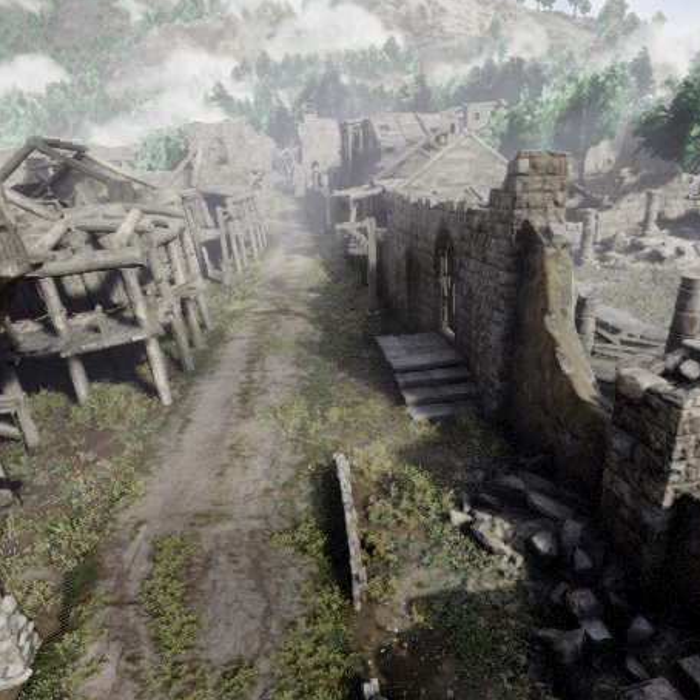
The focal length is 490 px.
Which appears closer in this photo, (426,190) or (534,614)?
(534,614)

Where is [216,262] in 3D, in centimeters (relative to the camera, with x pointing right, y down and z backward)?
(-1008, -656, -3720)

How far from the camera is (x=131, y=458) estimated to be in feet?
42.7

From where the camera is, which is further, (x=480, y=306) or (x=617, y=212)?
(x=617, y=212)

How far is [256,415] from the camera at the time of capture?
555 inches

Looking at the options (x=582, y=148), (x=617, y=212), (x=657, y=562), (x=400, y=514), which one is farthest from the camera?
(x=582, y=148)

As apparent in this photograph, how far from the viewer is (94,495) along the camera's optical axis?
11625 millimetres

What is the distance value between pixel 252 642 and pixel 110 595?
2.93 meters

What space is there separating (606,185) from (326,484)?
39.9 m

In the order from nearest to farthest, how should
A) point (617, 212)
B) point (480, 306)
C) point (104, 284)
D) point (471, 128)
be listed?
point (480, 306) < point (104, 284) < point (617, 212) < point (471, 128)

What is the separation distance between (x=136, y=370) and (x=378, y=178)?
26.6m

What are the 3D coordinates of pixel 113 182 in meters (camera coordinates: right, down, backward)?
(-10.16, -7.16, -21.14)

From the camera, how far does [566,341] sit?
1082 centimetres

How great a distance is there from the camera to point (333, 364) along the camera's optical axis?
17.9 m

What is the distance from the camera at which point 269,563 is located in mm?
9346

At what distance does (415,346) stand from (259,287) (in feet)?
47.5

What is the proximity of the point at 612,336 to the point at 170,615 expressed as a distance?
46.0 ft

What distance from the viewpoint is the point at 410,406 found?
14570 mm

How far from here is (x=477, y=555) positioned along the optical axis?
31.2 ft

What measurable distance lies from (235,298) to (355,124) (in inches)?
1323

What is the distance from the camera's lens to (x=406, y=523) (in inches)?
410

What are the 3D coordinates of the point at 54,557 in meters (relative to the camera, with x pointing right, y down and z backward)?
(-5.97, 4.19, -9.82)

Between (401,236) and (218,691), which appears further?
(401,236)
